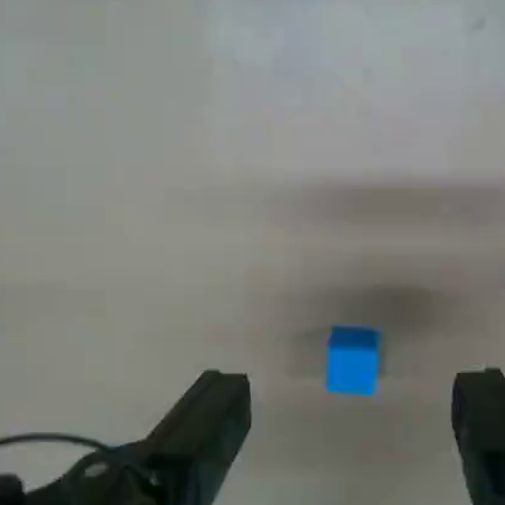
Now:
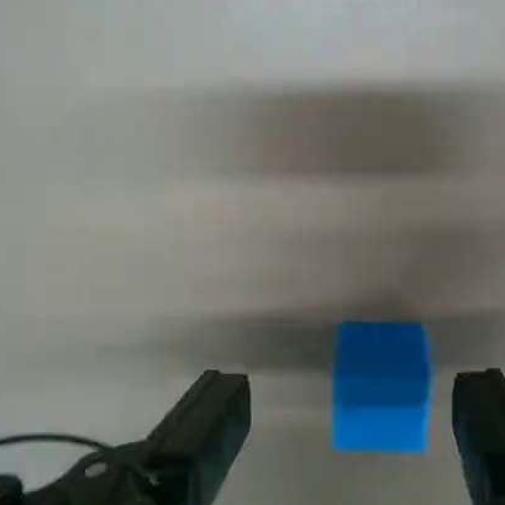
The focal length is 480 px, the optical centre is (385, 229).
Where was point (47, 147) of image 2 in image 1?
[195, 227]
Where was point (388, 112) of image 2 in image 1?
[362, 218]
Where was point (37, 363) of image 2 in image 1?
[167, 341]
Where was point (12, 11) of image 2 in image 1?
[193, 167]
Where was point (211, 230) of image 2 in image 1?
[270, 271]
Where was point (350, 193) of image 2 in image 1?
[342, 256]
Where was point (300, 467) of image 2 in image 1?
[305, 416]
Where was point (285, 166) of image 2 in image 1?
[310, 241]
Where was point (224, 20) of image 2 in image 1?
[287, 174]
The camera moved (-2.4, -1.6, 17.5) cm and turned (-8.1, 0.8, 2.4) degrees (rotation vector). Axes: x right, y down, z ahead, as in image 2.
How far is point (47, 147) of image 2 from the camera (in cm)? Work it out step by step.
Match in image 1: (195, 227)
Lens distortion: small
Without the rotation = (195, 227) rotated by (8.1, -0.8, -2.4) degrees = (184, 167)
Shift in x = 184 - 47 = 137 px
Pixels from centre = 184 - 385 = -201 px
Depth = (focal length * move right - pixels from centre * move ahead) / shift = (480 * (-2.4) - (-201) * 17.5) / 137 = (-1152 - (-3517.5)) / 137 = 2365.5 / 137 = 17.3 cm
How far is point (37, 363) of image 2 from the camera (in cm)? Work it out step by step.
Match in image 1: (167, 341)
Lens distortion: small
Without the rotation = (167, 341) rotated by (8.1, -0.8, -2.4) degrees = (168, 281)
Shift in x = 168 - 37 = 131 px
Pixels from centre = 168 - 385 = -217 px
Depth = (focal length * move right - pixels from centre * move ahead) / shift = (480 * (-2.4) - (-217) * 17.5) / 131 = (-1152 - (-3797.5)) / 131 = 2645.5 / 131 = 20.2 cm
